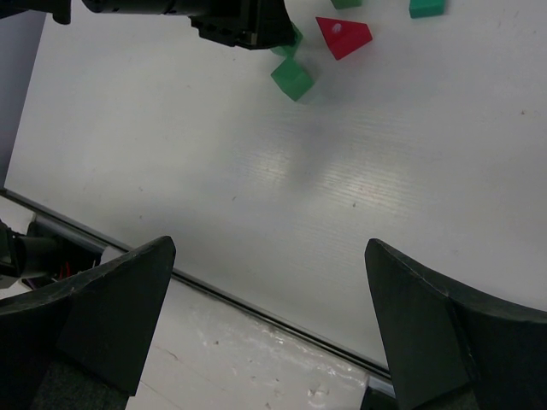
A grasp on the G-marked green cube at (289,76) requires a jaw opening of about 39mm.
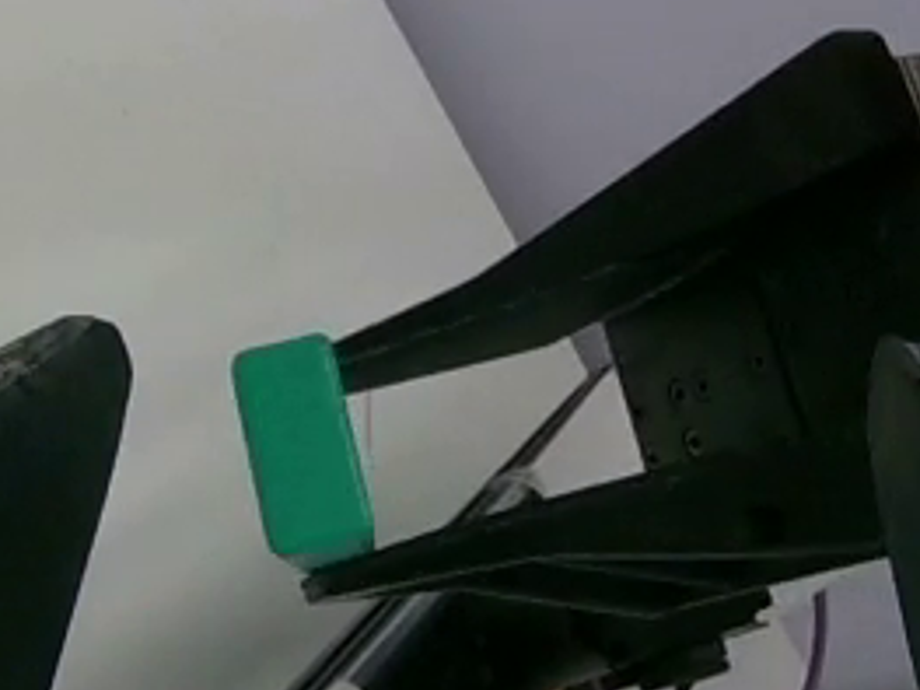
A grasp on the green block at (306,460) requires a jaw opening of about 16mm.
